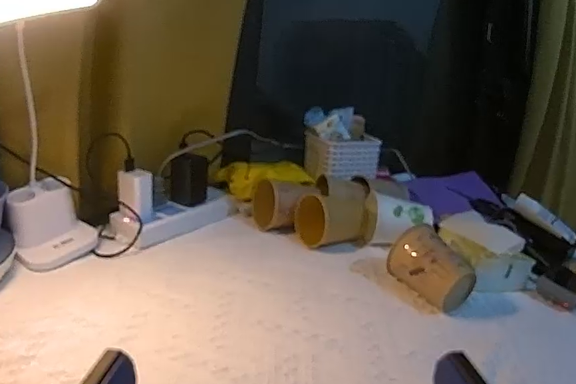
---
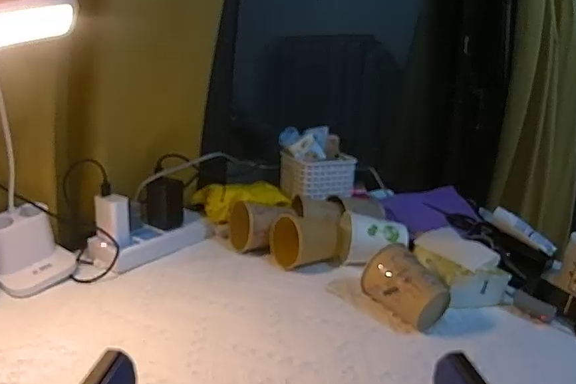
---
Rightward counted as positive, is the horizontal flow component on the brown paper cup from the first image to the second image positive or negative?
negative
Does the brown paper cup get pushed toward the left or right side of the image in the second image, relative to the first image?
left
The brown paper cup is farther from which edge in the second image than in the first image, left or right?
right
